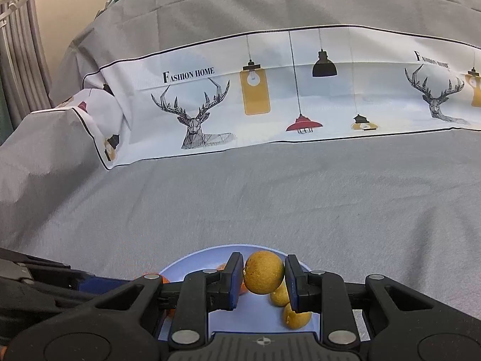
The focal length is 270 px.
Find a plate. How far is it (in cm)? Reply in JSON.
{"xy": [254, 314], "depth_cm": 24.5}
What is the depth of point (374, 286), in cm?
8.4
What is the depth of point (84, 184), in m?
0.462
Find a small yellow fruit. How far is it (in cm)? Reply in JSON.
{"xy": [295, 321], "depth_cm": 21.8}
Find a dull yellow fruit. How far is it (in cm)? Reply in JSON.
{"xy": [264, 271], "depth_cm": 13.0}
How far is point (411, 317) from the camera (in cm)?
6.0
